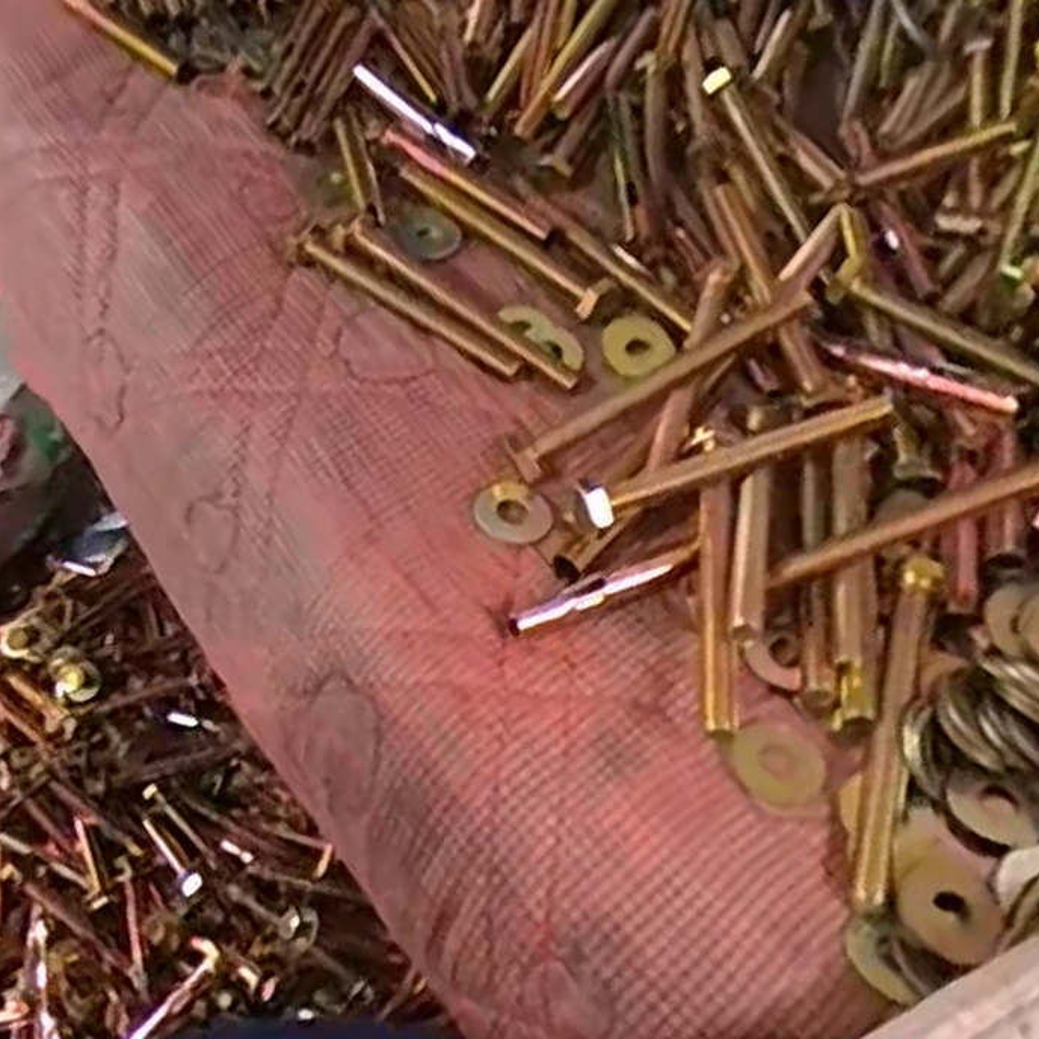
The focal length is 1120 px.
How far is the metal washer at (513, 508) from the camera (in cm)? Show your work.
Edge pixels: (472, 513), (553, 514)
True span ≈ 2.6 cm
Span in the image = √((553 - 472)² + (514 - 513)²) = 81 px
Distance = focal length · true span / span in the image = 1120 · 2.6 / 81 = 36.0 cm
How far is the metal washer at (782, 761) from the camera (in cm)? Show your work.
Edge pixels: (728, 765), (827, 765)
True span ≈ 2.7 cm
Span in the image = 827 - 728 = 99 px
Distance = focal length · true span / span in the image = 1120 · 2.7 / 99 = 30.5 cm
